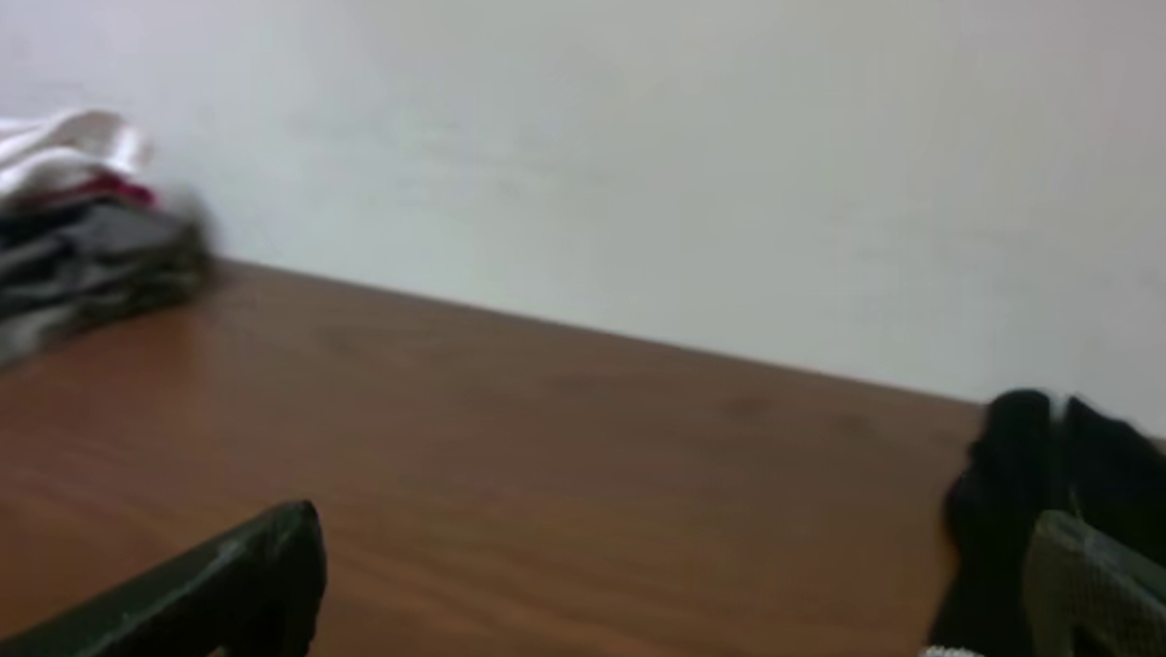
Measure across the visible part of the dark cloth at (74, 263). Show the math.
Physical size: about 9.0 cm
Endpoints: (53, 204), (97, 324)
Size in the image = sqrt((97 - 53)^2 + (324 - 204)^2) = 128 px
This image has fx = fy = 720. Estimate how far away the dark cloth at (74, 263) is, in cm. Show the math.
Distance = focal length * physical size / size in the image = 720 * 9.0 / 128 = 50.6 cm
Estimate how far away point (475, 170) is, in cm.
62.1
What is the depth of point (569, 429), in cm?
50.4
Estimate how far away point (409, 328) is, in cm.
61.0
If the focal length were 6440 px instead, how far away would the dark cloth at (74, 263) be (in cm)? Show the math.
Distance = focal length * physical size / size in the image = 6440 * 9.0 / 128 = 452.8 cm
